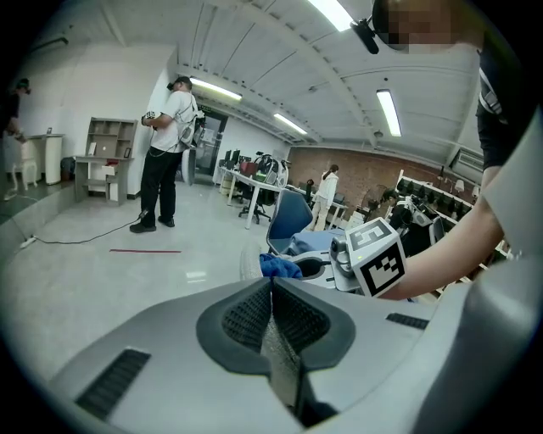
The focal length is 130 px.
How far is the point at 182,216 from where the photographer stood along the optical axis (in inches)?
68.48

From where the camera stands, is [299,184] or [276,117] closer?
[276,117]

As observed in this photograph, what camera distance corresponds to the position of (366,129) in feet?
7.45

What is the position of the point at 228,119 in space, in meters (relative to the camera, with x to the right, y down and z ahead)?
(-1.539, -3.445, 3.878)

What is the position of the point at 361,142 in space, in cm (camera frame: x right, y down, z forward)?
(273.2, -221.1, 312.7)

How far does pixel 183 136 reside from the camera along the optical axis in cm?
100.9

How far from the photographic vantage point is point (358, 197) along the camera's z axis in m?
3.29

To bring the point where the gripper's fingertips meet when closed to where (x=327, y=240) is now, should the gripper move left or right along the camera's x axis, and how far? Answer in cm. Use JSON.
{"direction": "right", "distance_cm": 30.7}

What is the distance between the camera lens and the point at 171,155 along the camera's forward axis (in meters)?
1.03

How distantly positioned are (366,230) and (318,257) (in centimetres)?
8.6

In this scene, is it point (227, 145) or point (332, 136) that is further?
point (227, 145)

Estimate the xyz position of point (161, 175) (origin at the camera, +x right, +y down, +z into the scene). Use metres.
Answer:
(-1.139, -0.414, 1.067)

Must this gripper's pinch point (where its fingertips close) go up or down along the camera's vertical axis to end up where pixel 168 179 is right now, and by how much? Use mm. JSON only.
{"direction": "up", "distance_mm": 470}

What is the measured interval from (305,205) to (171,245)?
4.594ft

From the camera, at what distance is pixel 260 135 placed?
4558mm

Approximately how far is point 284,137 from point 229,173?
3047 millimetres

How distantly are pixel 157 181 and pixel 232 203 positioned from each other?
200.9cm

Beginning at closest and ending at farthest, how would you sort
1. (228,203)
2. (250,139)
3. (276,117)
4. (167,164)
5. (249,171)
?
1. (167,164)
2. (249,171)
3. (228,203)
4. (276,117)
5. (250,139)

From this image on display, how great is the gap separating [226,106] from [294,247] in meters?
4.90

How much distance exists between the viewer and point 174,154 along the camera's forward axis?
105.5cm

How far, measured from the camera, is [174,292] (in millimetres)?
707

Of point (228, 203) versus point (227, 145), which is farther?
point (227, 145)

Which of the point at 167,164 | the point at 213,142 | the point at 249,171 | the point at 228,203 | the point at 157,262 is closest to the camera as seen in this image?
the point at 157,262

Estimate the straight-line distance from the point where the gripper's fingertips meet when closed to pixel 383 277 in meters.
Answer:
0.12

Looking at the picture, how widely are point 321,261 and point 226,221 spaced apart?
6.705 feet

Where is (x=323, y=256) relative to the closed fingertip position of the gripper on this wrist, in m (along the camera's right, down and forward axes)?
(0.077, 0.014, 0.087)

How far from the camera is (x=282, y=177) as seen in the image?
197.4 cm
